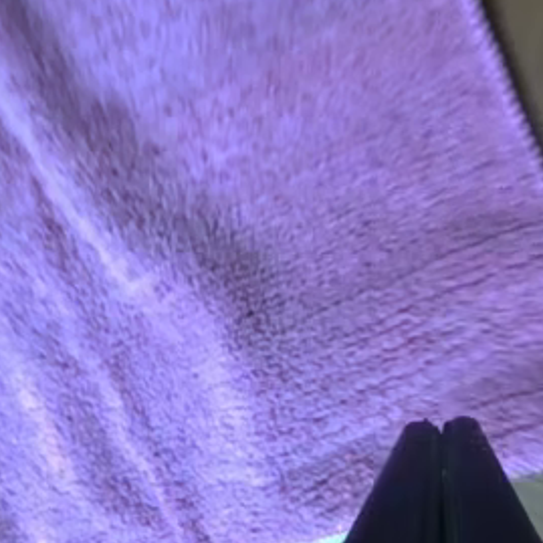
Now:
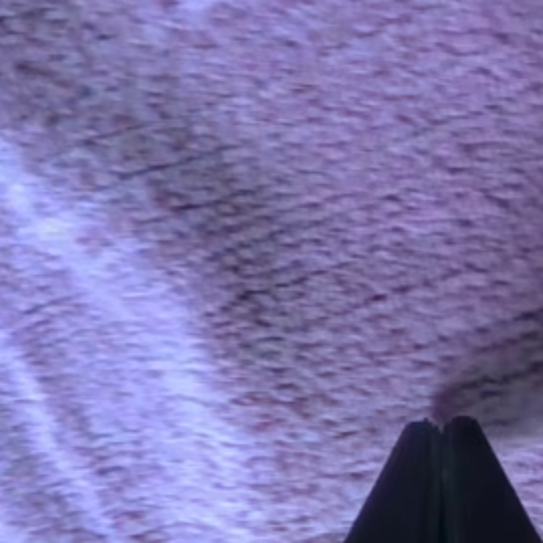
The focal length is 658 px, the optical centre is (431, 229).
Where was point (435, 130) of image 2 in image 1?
[348, 214]
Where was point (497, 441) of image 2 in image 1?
[402, 397]
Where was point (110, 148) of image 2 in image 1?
[172, 236]
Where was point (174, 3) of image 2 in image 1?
[208, 156]
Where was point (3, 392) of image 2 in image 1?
[92, 405]
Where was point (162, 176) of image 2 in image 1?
[201, 250]
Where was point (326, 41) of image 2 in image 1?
[289, 171]
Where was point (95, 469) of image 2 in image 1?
[152, 452]
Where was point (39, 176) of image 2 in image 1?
[133, 254]
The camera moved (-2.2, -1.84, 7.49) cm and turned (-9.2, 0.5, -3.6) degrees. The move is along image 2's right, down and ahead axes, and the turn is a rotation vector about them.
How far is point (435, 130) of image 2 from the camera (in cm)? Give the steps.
Same point in image 1: (348, 214)
Lens distortion: small
With the camera's turn undone = (348, 214) rotated by (9.2, -0.5, 3.6) degrees = (345, 101)
Parallax in x = 345 - 435 = -90 px
Pixels from centre = 345 - 431 = -86 px
Depth = (focal length · move right - pixels from centre · move ahead) / parallax = (658 · (-2.2) - (-86) · 7.49) / (-90) = (-1447.6 - (-644.14)) / (-90) = -803.46 / (-90) = 8.9 cm
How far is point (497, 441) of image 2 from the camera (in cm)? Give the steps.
Same point in image 1: (402, 397)
Lens distortion: small
With the camera's turn undone = (402, 397) rotated by (9.2, -0.5, 3.6) degrees = (390, 286)
Parallax in y = 286 - 441 = -155 px
Pixels from centre = 286 - 229 = 57 px
Depth = (focal length · move down - pixels from centre · move ahead) / parallax = (658 · (-1.84) - 57 · 7.49) / (-155) = (-1210.72 - 426.93) / (-155) = -1637.65 / (-155) = 10.6 cm
